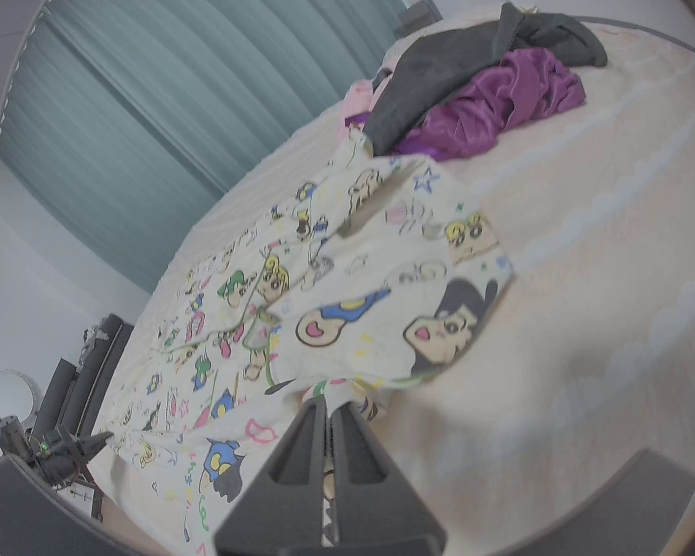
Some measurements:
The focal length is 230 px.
What distance separates the surface at [124, 301] from the camera? [m] Roughly is fine. 1.7
How far is it from the surface at [439, 374] over to the surface at [124, 301]? [m] Roughly is fine. 2.8
The surface at [439, 374] — depth? [m] Roughly is fine. 0.1
What depth would a depth sensor at the camera report for the surface at [186, 198]? [m] Roughly is fine. 1.4
Guess how far the surface at [134, 294] is from the lens. [m] Roughly is fine. 1.8
Could you estimate how far the surface at [259, 144] is from the camera? [m] Roughly is fine. 1.3
